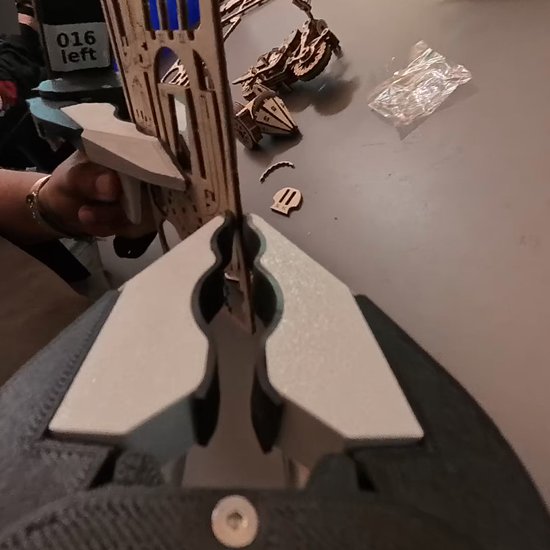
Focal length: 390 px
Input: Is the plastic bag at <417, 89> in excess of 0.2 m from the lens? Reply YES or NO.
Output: YES.
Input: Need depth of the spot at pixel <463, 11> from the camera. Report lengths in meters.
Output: 0.30 m.
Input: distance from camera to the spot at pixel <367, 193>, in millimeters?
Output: 270 mm.
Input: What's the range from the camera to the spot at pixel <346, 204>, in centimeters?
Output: 27 cm.
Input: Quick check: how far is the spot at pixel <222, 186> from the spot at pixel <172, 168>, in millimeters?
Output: 36 mm.
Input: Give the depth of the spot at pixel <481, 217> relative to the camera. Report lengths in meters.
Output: 0.22 m.
